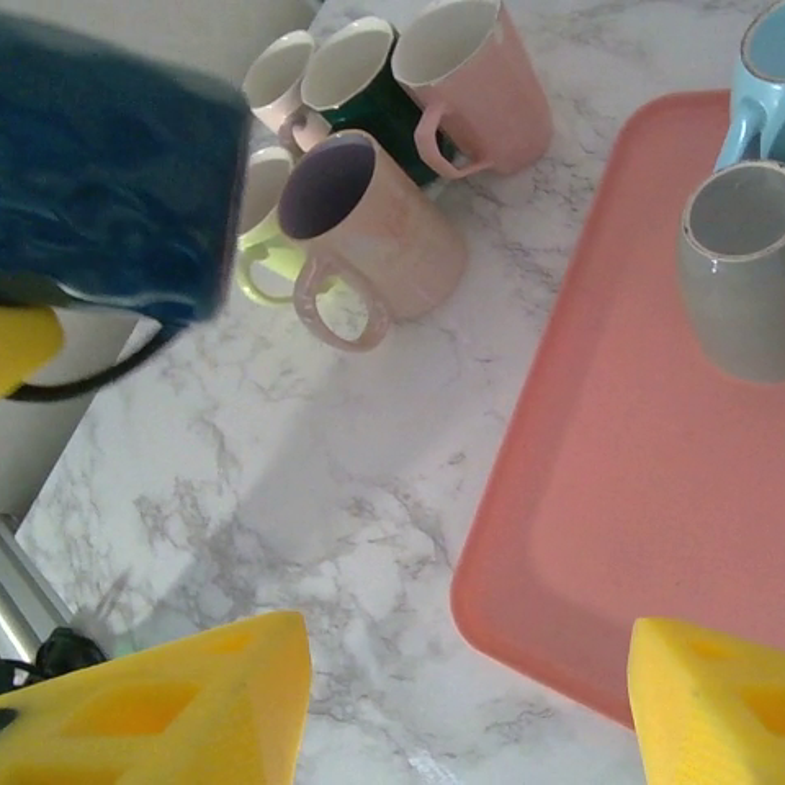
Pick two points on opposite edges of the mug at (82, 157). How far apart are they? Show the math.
True size ≈ 7.8 cm
Opposite edges: (51, 304), (106, 44)
Size in pixels = √((106 - 51)² + (304 - 44)²) = 266 px
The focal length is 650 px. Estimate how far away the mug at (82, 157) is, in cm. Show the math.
Depth = focal length · true size / size in pixels = 650 · 7.8 / 266 = 19.1 cm
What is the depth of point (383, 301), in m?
0.470
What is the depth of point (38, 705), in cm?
6.5
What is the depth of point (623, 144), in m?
0.445
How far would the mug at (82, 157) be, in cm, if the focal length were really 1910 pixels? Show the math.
Depth = focal length · true size / size in pixels = 1910 · 7.8 / 266 = 56.0 cm
